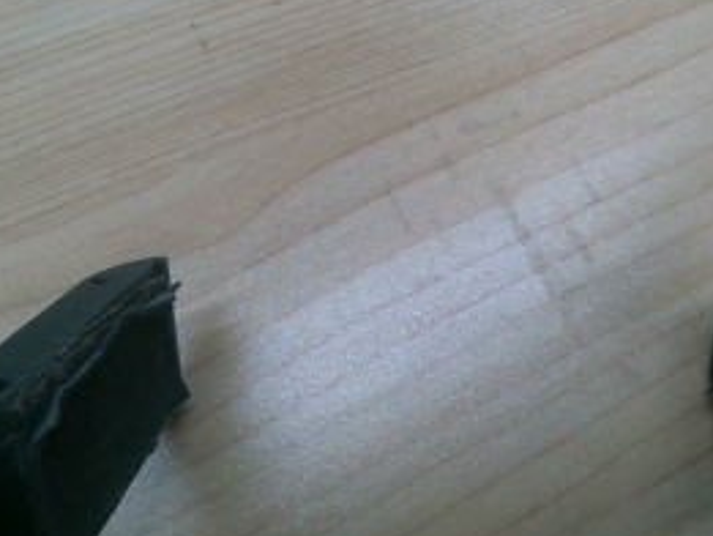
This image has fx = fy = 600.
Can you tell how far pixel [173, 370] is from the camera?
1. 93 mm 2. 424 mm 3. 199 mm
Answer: 1
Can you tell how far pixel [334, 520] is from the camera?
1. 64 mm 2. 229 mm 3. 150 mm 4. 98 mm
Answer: 4
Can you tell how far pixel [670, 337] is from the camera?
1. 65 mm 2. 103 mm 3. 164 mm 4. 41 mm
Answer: 2
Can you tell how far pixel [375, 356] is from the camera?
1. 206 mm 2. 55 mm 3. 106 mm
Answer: 3
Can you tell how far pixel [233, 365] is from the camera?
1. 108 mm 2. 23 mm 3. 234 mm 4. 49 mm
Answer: 1
